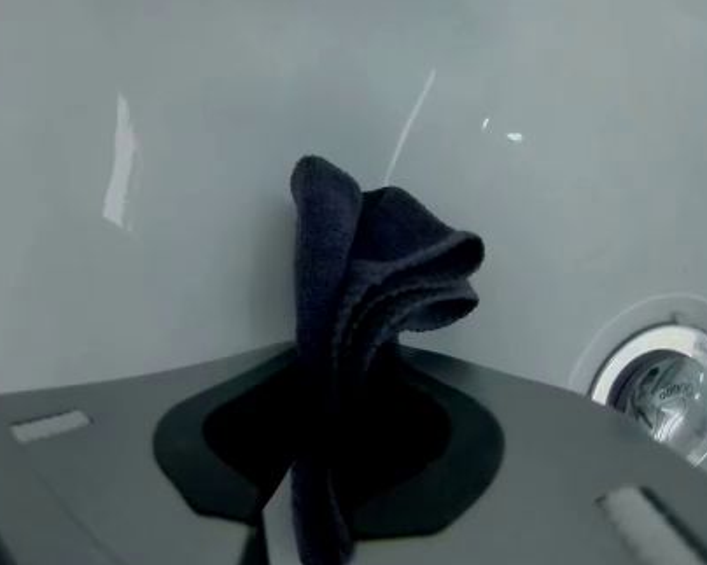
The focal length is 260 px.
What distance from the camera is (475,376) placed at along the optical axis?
0.255 ft

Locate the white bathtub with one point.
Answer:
(132,49)

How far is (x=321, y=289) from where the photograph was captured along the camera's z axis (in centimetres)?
9.1

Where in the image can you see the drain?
[662,383]

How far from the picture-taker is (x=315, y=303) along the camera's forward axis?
9.0 centimetres

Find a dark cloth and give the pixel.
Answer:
[371,261]

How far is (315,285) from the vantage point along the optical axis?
0.091 meters

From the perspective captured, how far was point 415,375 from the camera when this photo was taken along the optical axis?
0.082 metres
